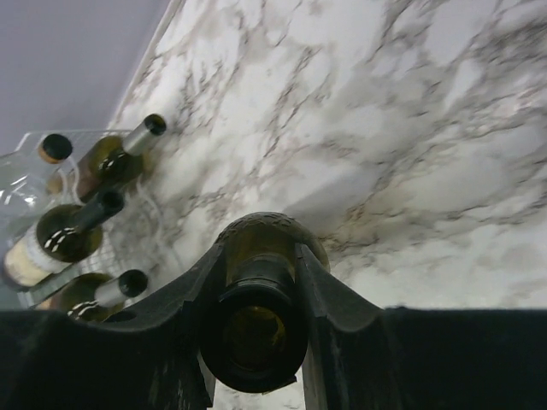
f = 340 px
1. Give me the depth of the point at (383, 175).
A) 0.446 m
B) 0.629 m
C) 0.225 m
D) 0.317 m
D
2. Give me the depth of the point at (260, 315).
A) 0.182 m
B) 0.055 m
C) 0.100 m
C
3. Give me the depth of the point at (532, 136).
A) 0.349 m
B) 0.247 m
B
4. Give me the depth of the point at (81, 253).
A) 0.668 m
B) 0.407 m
B
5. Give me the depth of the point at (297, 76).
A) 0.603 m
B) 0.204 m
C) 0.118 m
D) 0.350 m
D
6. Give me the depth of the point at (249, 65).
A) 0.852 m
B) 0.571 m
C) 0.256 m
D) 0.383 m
D
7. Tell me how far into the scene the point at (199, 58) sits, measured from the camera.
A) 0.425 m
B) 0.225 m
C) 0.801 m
A
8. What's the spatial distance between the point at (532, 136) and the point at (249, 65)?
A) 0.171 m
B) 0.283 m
B
